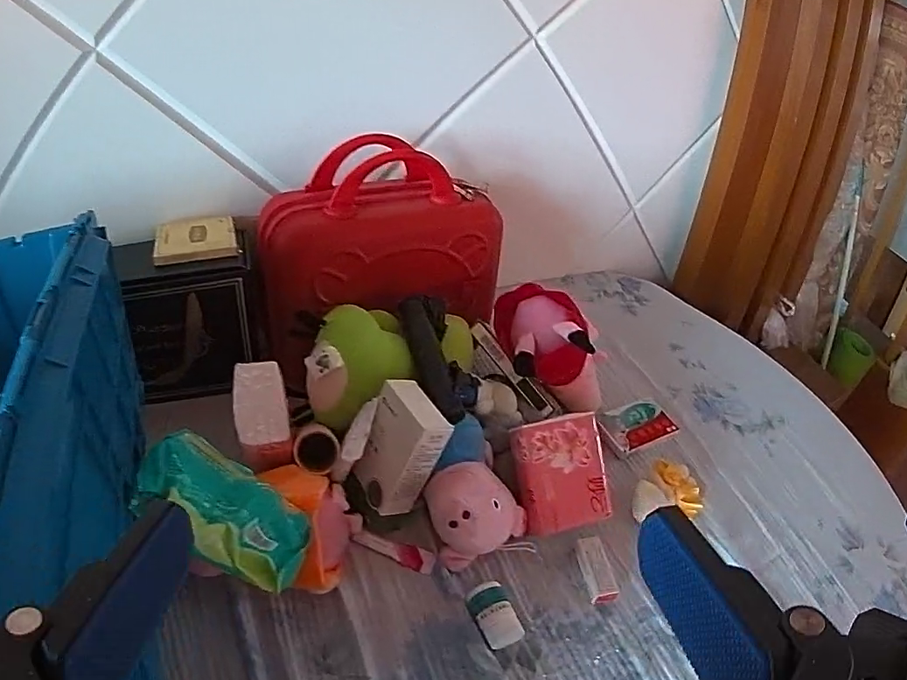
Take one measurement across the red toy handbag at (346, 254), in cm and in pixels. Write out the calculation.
Actual size ≈ 29.3 cm
Opposite edges: (265, 284), (491, 202)
Size in pixels = √((491 − 265)² + (284 − 202)²) = 240 px
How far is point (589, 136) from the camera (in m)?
0.83
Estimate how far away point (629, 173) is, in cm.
91.1
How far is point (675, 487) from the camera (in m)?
0.56
